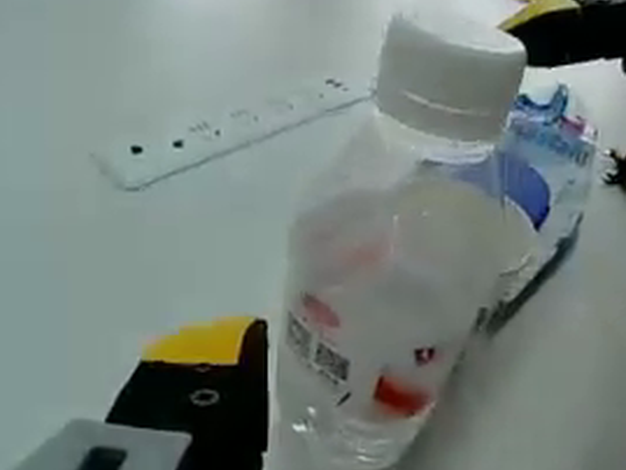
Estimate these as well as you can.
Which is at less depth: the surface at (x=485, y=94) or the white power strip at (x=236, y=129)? surface at (x=485, y=94)
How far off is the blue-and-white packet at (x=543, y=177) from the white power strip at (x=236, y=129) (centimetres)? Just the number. 25.1
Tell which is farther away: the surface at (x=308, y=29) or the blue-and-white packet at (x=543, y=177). surface at (x=308, y=29)
